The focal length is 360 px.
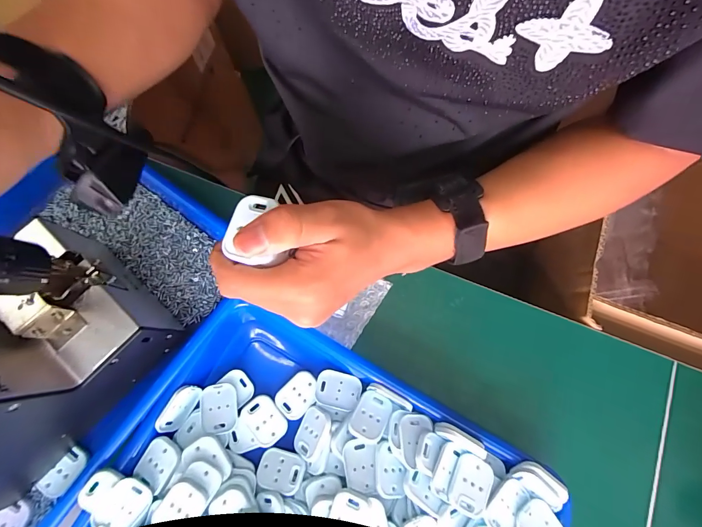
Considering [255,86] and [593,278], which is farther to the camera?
[255,86]

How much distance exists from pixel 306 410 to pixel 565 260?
0.332 m

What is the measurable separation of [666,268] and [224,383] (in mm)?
827

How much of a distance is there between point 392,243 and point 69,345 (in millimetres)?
233

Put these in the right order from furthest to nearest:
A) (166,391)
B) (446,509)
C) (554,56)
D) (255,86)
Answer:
(255,86), (166,391), (446,509), (554,56)

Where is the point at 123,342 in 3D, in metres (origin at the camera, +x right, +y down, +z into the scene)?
(-0.158, 0.054, 0.251)

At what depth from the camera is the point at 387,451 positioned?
0.948 feet

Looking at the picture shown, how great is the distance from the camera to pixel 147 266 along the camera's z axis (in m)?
0.341

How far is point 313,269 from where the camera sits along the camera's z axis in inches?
8.11

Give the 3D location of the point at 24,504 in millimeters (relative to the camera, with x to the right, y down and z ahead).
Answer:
(-261, 192, 291)

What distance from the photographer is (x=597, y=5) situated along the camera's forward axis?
0.145 meters

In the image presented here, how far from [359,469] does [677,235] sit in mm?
784

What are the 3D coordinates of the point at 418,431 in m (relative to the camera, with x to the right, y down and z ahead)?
(0.055, 0.137, 0.294)

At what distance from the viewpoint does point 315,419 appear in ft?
0.996

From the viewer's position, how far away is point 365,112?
0.296m

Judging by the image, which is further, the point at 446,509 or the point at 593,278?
the point at 593,278

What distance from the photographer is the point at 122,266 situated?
34.3 cm

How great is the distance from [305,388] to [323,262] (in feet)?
0.523

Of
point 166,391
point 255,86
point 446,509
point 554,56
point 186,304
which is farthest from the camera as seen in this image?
point 255,86

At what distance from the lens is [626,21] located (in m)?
0.148

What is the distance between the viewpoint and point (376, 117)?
295 mm

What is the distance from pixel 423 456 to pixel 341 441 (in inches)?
2.63
